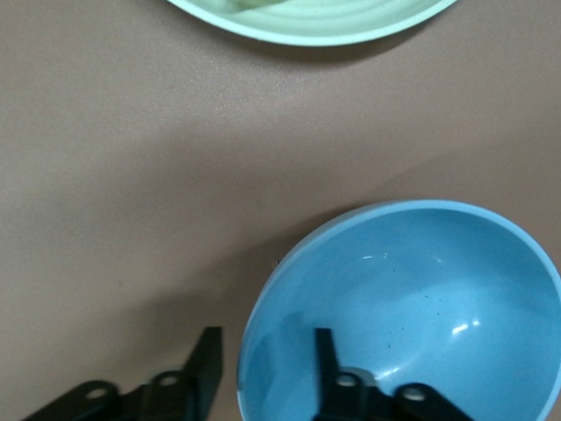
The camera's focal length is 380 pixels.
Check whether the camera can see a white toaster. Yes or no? no
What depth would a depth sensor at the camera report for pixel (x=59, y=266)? 0.180 m
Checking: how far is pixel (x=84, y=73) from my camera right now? 0.162 m
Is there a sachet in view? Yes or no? no
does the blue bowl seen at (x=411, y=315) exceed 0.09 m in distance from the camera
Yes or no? yes
